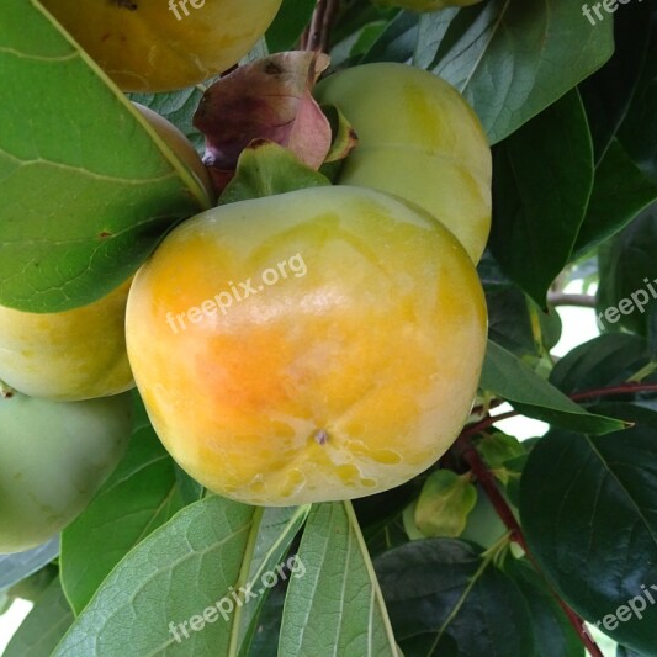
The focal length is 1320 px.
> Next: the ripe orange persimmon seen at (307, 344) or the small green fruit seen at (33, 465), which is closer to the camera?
The ripe orange persimmon.
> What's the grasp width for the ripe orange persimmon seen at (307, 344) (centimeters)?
About 7.2cm.
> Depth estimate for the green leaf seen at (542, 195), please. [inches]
About 14.8in.
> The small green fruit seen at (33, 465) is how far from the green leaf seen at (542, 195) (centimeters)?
About 16.3cm.
